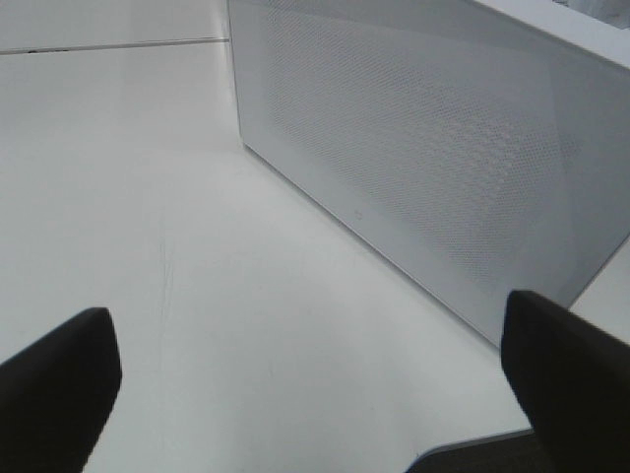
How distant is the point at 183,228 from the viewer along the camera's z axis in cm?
47.2

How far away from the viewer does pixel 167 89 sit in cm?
61.8

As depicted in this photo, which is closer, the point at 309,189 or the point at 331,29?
the point at 331,29

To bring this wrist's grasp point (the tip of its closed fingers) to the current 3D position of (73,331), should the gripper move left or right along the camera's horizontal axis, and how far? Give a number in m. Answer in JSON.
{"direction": "left", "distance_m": 0.050}

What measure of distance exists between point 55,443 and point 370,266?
370 millimetres

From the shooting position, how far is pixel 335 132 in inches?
15.92

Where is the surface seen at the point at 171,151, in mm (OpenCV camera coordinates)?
(-158, -71, 543)

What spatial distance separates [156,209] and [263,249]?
0.12 metres

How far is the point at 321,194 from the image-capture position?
47.8cm

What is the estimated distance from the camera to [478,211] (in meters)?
0.33

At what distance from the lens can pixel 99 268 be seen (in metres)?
0.44

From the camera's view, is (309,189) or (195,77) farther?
(195,77)

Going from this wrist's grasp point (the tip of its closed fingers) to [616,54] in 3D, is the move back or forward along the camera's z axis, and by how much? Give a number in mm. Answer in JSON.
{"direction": "forward", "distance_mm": 105}

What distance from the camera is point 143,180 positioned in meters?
0.51

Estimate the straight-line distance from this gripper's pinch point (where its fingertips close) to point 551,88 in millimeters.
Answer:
201

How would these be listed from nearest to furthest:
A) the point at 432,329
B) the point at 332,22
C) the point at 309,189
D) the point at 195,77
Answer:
the point at 332,22, the point at 432,329, the point at 309,189, the point at 195,77

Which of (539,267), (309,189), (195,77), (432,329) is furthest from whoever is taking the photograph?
(195,77)

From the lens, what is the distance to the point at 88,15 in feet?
2.40

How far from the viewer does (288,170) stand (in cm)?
50.1

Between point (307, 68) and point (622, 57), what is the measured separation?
0.22m

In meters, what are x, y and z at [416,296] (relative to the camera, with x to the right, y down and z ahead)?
(0.091, 0.071, 0.429)

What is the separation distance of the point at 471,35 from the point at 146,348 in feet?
1.06

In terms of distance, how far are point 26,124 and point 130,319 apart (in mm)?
306

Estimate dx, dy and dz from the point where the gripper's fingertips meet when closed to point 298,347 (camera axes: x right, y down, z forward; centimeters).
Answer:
(-1.2, 7.5, 27.4)

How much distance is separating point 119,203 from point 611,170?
42.2 centimetres

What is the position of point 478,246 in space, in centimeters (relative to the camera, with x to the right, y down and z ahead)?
(11.8, 2.3, 34.7)

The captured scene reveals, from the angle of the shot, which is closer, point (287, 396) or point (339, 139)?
point (287, 396)
